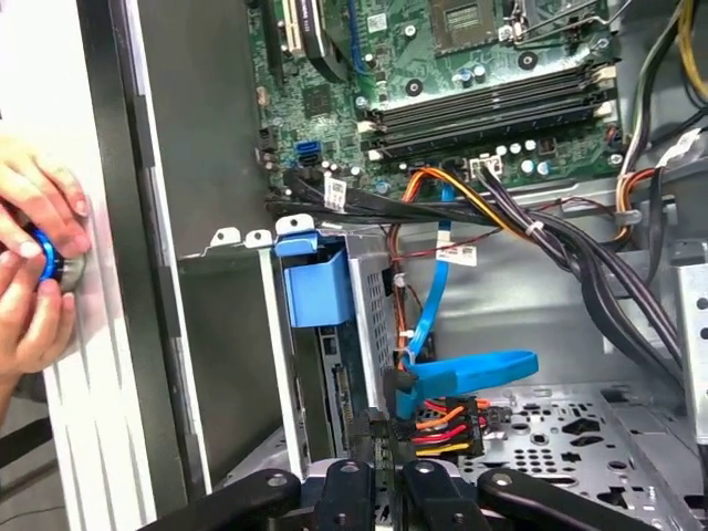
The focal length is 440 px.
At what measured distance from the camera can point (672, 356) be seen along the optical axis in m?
0.180

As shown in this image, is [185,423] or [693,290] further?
[185,423]

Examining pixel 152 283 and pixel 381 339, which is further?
pixel 381 339

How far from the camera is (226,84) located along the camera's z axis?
0.294m

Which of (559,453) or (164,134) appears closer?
(164,134)

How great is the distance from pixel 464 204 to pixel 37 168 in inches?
15.00

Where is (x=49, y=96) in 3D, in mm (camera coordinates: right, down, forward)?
(-293, -169, 422)

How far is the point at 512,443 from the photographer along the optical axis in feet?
0.829

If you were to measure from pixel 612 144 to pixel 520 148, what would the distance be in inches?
2.10

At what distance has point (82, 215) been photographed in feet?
1.336

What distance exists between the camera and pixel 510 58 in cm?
28.7

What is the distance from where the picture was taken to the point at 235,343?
0.269 m

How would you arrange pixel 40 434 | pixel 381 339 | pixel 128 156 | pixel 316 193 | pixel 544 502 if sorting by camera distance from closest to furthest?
pixel 544 502, pixel 128 156, pixel 381 339, pixel 316 193, pixel 40 434

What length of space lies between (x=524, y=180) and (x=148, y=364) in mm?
247

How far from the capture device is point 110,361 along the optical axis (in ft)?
1.382

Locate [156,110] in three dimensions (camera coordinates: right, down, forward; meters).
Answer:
(-0.088, -0.072, 0.197)

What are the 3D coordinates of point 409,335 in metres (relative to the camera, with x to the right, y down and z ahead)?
(0.035, 0.039, 0.260)

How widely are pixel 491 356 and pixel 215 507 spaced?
0.379 ft

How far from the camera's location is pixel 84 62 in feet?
0.626

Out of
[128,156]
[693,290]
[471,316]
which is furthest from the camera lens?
[471,316]

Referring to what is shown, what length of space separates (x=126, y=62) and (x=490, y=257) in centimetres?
24.8

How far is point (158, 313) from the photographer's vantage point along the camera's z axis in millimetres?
191

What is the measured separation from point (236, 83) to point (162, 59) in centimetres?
10.5
